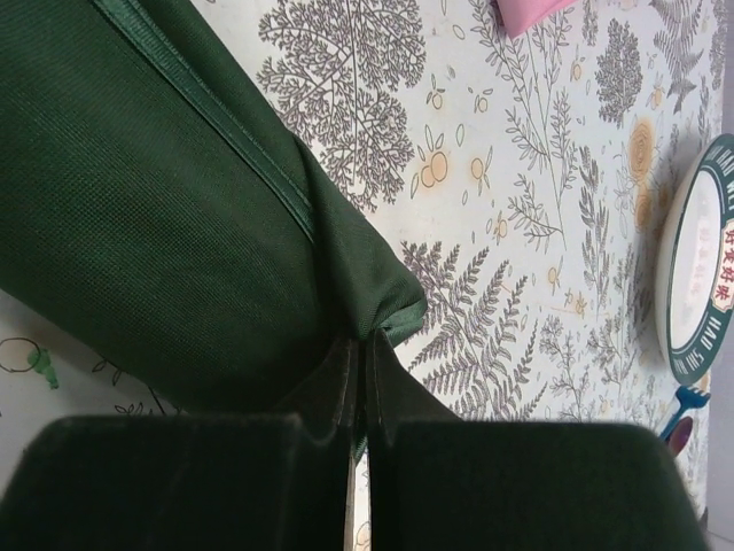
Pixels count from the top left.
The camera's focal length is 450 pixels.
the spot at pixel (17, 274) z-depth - 3 inches
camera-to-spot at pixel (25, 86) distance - 3 inches
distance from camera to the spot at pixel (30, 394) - 4 inches
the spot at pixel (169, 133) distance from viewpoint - 4 inches
